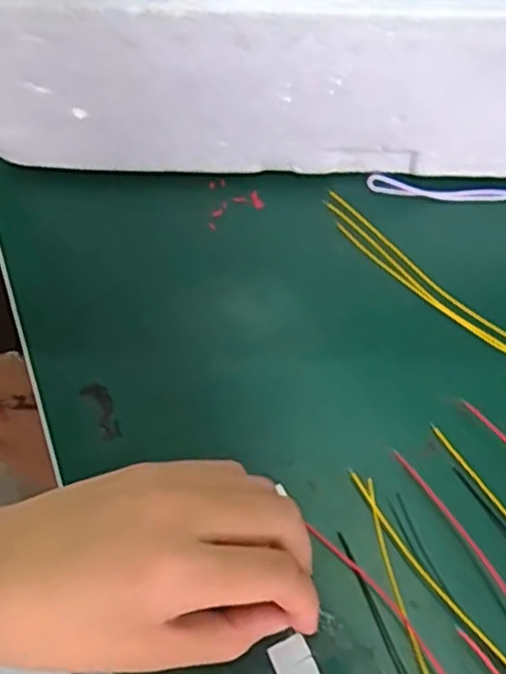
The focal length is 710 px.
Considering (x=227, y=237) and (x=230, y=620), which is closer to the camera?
(x=230, y=620)

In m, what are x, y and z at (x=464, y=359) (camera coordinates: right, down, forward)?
(0.098, 0.010, 0.320)

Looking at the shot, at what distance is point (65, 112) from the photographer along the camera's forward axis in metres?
0.343

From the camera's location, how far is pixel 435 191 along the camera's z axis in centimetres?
36.2

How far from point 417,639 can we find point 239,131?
23.8cm

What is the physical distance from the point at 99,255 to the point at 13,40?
10.7 cm

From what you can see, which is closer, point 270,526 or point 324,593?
point 270,526

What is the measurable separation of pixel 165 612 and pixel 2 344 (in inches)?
17.39

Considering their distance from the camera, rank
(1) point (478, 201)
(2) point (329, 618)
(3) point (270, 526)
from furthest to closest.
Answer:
(1) point (478, 201) > (2) point (329, 618) > (3) point (270, 526)

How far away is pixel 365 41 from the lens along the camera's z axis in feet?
0.932

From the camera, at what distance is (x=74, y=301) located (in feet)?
1.192

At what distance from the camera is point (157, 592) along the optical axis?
9.20 inches

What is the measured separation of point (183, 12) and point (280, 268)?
0.123 meters

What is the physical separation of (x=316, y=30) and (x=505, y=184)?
134mm

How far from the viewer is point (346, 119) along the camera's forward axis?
0.327m

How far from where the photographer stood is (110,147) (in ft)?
1.206

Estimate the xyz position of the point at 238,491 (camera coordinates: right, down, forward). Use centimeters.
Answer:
(-0.4, 5.7, 26.5)

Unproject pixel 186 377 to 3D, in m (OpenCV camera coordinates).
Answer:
(-0.030, 0.019, 0.341)

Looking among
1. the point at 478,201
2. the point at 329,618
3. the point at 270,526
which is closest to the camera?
the point at 270,526

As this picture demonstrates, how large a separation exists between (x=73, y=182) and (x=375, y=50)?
0.609 feet

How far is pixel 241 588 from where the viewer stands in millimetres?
241

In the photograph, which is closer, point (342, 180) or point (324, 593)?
point (324, 593)

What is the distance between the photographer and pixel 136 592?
23.3 centimetres
